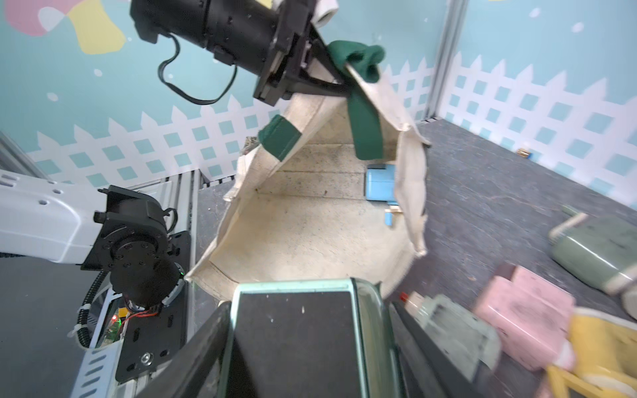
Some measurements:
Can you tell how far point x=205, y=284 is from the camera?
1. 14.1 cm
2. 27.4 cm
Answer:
2
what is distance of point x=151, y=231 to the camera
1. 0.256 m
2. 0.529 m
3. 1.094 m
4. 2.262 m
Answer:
1
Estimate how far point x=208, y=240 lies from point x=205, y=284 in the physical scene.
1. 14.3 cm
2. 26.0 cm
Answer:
1
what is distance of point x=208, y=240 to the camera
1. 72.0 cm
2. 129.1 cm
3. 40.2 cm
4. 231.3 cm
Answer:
3
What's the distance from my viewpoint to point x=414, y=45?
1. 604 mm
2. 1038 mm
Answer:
1
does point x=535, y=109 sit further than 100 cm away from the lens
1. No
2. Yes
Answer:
1
